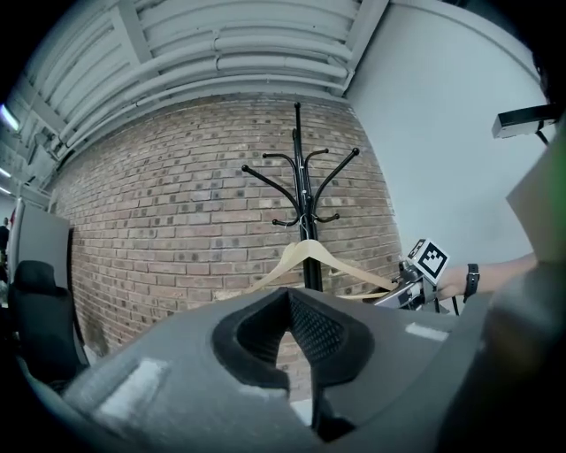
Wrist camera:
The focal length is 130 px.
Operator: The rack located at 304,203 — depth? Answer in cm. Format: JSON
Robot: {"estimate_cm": 40.9}
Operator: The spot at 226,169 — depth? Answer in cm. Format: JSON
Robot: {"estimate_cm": 62.3}
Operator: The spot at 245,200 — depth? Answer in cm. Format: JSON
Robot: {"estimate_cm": 60.2}
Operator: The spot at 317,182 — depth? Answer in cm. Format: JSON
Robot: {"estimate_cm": 67.2}
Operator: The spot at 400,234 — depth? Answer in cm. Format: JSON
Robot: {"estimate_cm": 67.3}
